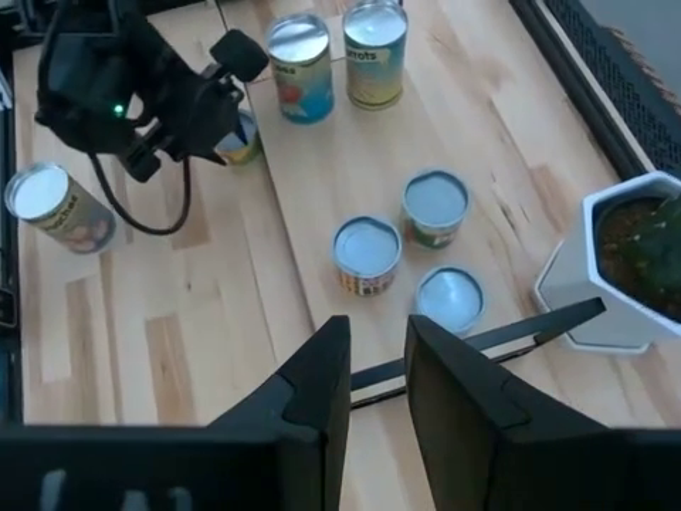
<question>relative to the white hexagonal pot at [630, 327], is the small can at [47, 199] left or right in the picture?</question>
<answer>left</answer>
<question>Would the small can at [47, 199] be narrow enough for fingers opened to 4 centimeters? Write 1 for yes and 0 for no.</question>
<answer>0</answer>
<question>Starting from the small can at [47, 199], which way in the image do you go to reach the white hexagonal pot at [630, 327]: up or down?</question>
<answer>down</answer>
